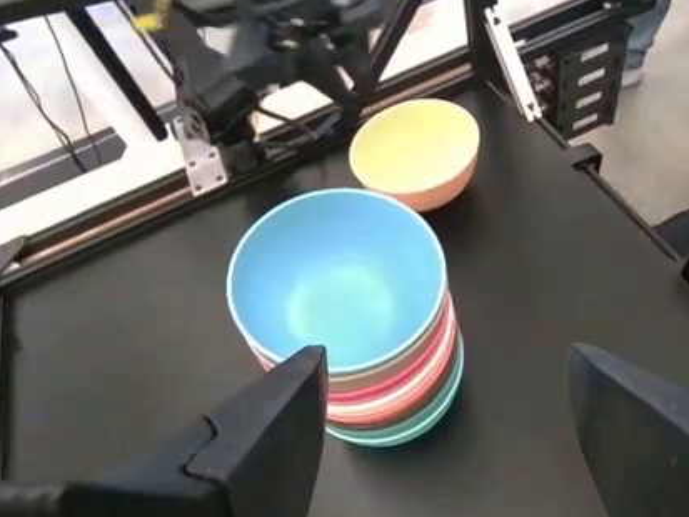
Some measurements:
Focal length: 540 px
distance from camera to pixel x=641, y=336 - 48 centimetres
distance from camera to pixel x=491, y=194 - 63 centimetres
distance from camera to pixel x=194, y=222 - 74 centimetres
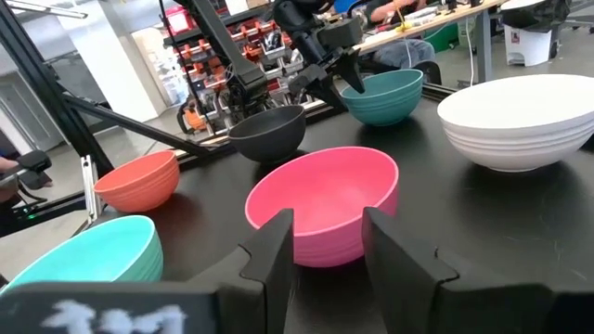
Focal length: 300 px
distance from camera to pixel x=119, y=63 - 438 centimetres
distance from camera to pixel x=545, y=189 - 29 centimetres
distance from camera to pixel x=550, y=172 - 31 centimetres
